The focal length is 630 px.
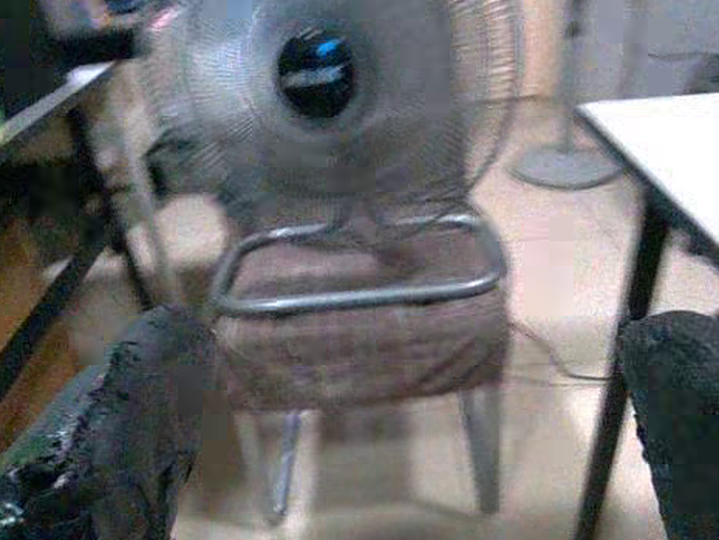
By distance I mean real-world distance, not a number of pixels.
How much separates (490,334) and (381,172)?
0.786 ft

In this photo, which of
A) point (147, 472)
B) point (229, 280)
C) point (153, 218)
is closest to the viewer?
point (147, 472)

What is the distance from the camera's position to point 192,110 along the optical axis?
0.76m

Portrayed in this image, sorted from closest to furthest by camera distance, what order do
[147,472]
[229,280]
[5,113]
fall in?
[147,472], [5,113], [229,280]

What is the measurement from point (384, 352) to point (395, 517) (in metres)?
0.33

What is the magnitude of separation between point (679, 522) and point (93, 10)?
113.0 centimetres

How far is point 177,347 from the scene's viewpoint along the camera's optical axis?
3.37 inches

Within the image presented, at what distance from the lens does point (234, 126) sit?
2.475 ft

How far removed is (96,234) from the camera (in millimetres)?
922

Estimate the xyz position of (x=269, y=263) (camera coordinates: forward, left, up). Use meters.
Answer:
(0.902, 0.127, 0.008)

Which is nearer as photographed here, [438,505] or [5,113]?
[5,113]

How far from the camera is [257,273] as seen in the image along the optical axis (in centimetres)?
88.4

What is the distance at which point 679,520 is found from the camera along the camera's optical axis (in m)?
0.08

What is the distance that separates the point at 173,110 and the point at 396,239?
33.2cm

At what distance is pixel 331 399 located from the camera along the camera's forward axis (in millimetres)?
813

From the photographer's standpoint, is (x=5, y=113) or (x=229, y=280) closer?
(x=5, y=113)

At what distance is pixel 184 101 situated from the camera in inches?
29.82

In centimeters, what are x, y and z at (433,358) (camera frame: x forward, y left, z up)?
(77.6, -9.2, -10.9)

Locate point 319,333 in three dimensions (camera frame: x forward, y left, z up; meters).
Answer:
(0.775, 0.049, -0.078)

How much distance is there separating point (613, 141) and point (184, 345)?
0.49 m

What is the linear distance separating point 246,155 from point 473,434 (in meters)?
0.57

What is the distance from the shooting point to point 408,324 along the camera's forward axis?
769 millimetres

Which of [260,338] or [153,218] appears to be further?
[153,218]
